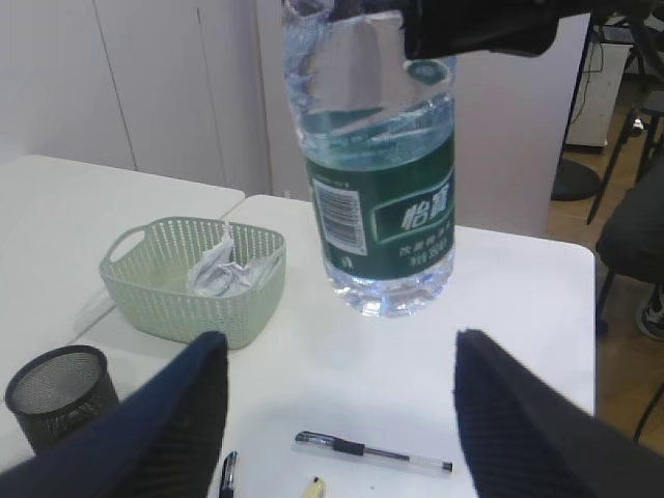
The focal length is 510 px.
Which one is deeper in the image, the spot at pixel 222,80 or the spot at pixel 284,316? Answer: the spot at pixel 222,80
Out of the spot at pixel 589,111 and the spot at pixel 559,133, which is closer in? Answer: the spot at pixel 559,133
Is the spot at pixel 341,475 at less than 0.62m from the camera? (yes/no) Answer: yes
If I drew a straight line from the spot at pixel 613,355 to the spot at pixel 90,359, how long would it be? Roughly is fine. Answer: roughly 1.4m
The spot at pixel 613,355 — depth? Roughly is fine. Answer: roughly 1.5m
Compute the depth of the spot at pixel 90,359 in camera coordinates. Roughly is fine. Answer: roughly 0.5m
